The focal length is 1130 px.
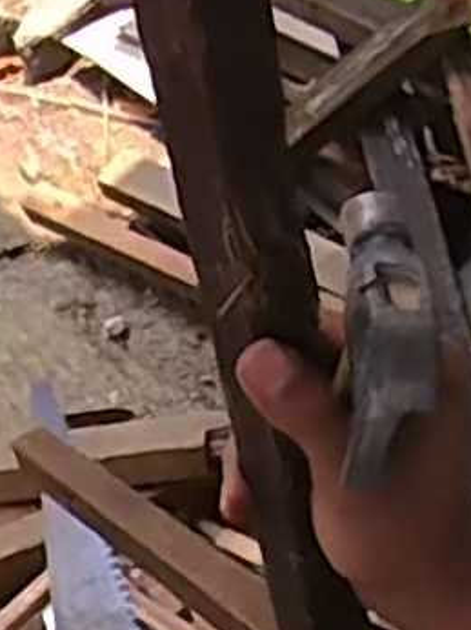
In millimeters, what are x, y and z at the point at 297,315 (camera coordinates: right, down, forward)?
(20, 1, 361)

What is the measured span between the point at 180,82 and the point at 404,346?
0.326ft

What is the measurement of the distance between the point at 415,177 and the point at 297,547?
0.873 m

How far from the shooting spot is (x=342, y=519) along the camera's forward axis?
1.235 feet

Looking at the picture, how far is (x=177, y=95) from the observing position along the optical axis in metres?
0.321

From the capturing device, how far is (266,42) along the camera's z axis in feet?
1.043

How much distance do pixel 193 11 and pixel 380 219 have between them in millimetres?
106

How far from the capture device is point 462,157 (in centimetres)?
120.6

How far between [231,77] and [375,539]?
0.162m

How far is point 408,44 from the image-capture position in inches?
47.36

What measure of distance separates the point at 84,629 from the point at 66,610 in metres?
0.019

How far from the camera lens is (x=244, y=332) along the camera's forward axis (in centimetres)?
35.1

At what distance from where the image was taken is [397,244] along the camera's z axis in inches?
14.52

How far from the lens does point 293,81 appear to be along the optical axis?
1.447 metres

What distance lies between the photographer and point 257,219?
337 millimetres

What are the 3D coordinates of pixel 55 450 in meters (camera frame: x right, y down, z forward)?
(-0.098, 0.074, 0.608)

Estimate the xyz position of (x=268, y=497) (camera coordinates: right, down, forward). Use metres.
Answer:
(0.012, 0.064, 0.392)
